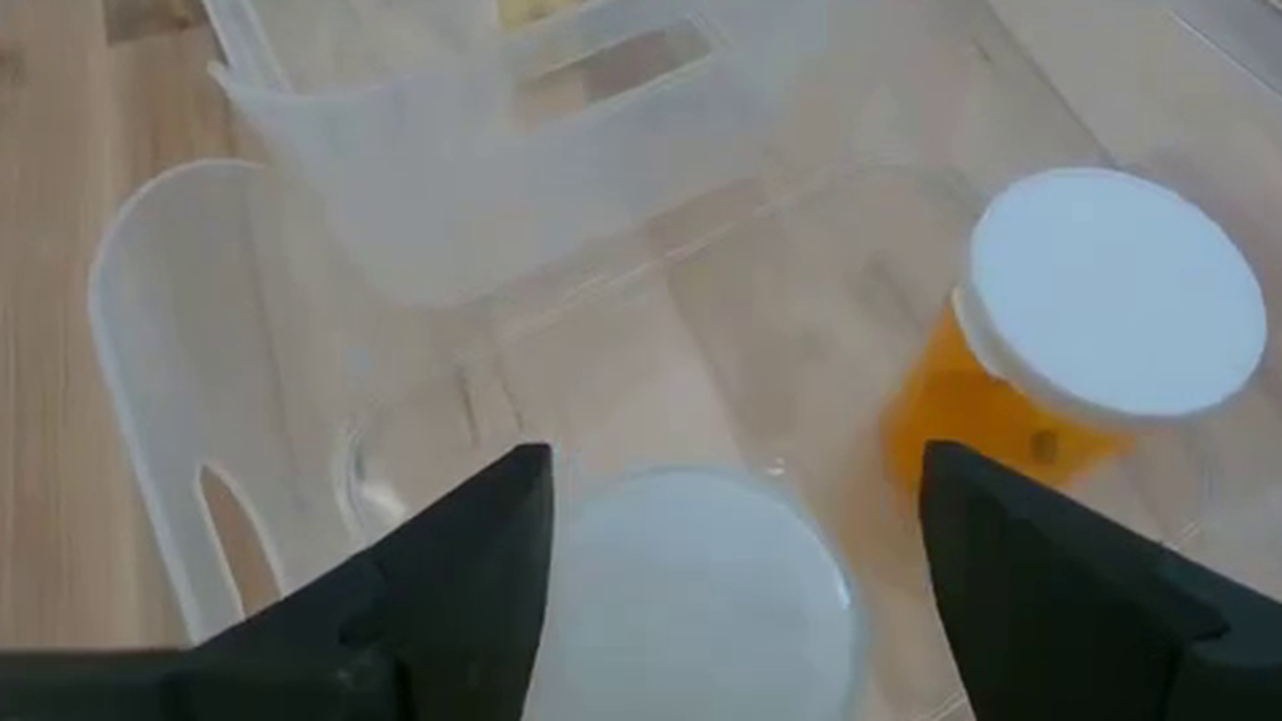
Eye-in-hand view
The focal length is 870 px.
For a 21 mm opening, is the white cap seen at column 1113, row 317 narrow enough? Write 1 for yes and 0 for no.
0
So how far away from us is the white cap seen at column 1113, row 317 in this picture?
135 mm
